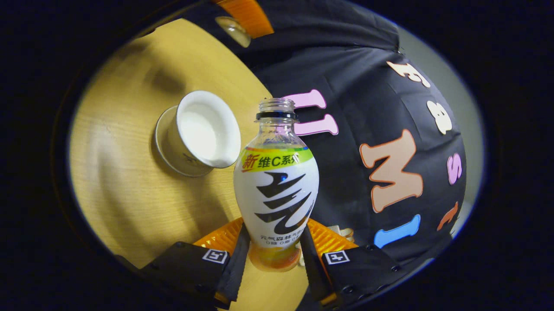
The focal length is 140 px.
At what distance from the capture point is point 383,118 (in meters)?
0.540

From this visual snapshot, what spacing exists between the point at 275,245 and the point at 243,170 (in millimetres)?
79

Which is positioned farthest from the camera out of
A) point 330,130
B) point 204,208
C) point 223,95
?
point 330,130

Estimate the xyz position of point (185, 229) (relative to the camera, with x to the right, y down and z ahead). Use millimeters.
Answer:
(-115, 100, 122)

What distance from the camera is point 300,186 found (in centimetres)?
8.1

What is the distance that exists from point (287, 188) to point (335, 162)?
2.103ft

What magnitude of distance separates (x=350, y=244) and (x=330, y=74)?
3.061 feet

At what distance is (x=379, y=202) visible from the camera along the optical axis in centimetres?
52.7

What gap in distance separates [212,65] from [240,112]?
192mm

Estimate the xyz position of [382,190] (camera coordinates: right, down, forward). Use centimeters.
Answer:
(52.1, 18.0, 52.3)

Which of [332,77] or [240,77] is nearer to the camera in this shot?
[240,77]

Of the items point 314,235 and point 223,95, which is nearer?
point 314,235

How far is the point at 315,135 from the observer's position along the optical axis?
0.704 m

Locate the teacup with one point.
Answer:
(198, 133)

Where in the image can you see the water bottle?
(275, 181)

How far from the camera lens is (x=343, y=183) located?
0.627m

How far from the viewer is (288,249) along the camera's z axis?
0.335 feet

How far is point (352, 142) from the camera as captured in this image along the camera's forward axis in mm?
619

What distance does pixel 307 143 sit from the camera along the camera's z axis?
0.721m
